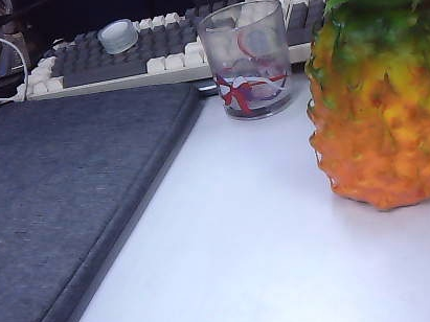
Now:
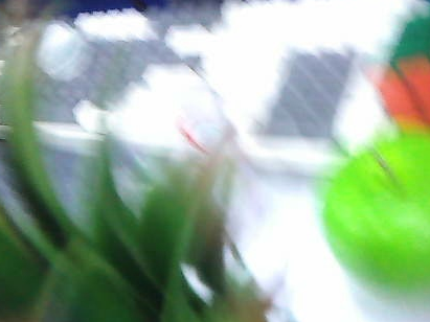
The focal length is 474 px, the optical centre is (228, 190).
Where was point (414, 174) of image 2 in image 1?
hidden
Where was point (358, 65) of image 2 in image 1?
hidden
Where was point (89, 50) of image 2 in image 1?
[137, 35]
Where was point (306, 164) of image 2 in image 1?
hidden
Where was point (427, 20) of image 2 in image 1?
out of view
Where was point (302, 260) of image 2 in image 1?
hidden
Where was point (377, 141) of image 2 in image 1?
hidden
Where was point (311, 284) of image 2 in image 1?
hidden
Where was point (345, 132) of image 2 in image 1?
hidden
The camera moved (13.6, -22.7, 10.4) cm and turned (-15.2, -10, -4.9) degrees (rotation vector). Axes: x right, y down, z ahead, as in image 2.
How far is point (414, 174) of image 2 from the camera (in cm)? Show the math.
In image 1: hidden, so can't triangulate
Depth ≈ 21.5 cm
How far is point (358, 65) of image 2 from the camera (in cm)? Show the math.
In image 1: hidden, so can't triangulate
Depth ≈ 30.3 cm
